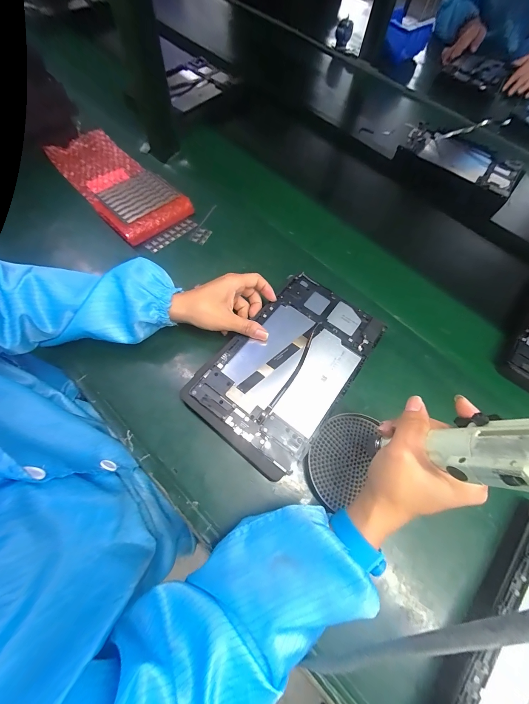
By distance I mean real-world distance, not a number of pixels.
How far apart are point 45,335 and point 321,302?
35.7 cm

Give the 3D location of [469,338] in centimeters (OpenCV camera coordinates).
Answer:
(31.5, -2.1, 41.9)

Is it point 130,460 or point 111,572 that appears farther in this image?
point 130,460

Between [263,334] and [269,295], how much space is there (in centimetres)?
5.9

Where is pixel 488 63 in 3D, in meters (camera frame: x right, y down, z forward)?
(0.619, -0.797, 0.753)

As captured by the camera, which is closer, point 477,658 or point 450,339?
point 477,658

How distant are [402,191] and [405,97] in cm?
37.4

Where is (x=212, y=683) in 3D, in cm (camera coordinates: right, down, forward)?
(-3.7, 23.9, 19.5)

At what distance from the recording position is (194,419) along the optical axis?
0.34 metres

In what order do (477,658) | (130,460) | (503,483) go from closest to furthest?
(503,483), (477,658), (130,460)

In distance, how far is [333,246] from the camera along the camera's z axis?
18.56 inches

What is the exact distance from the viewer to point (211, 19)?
0.97m

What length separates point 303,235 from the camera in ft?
1.56

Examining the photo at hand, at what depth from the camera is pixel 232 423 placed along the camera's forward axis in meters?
0.31

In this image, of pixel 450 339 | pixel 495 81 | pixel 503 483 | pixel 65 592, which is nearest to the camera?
pixel 503 483

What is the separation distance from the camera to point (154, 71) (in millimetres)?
406

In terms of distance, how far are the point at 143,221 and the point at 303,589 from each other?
0.50m

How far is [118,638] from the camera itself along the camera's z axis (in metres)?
0.21

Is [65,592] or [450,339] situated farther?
[450,339]

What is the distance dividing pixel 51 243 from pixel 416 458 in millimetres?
606

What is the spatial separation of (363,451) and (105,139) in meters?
0.71

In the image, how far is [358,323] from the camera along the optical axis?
377 mm

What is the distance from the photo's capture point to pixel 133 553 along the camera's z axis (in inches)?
11.69
